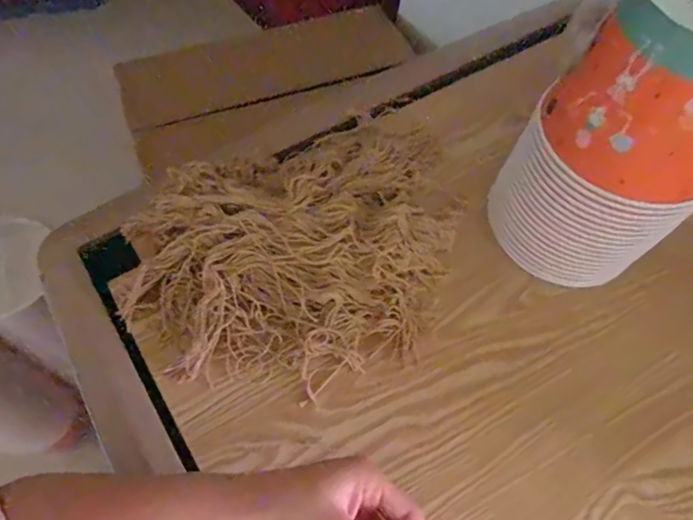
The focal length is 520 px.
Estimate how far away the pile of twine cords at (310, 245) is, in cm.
53.4
